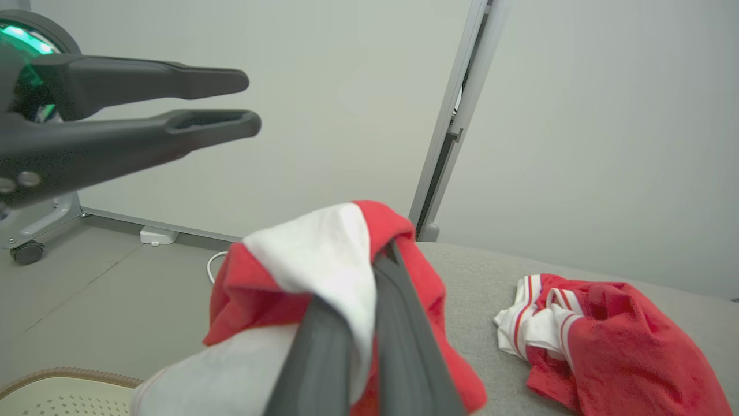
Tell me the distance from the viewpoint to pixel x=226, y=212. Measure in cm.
Pixel x=226, y=212 appears at a camera distance of 78.8 centimeters.

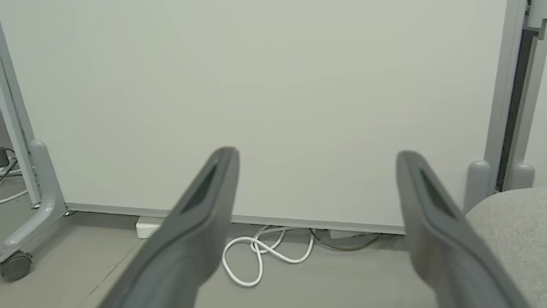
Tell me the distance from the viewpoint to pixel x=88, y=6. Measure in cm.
Pixel x=88, y=6 appears at a camera distance of 79.0 centimeters.

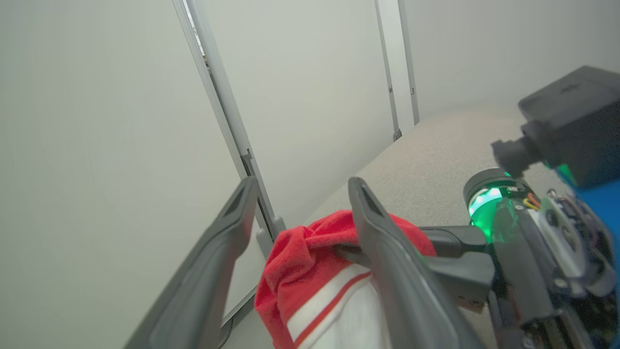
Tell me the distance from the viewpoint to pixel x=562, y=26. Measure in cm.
Pixel x=562, y=26 appears at a camera distance of 78.8 centimeters.

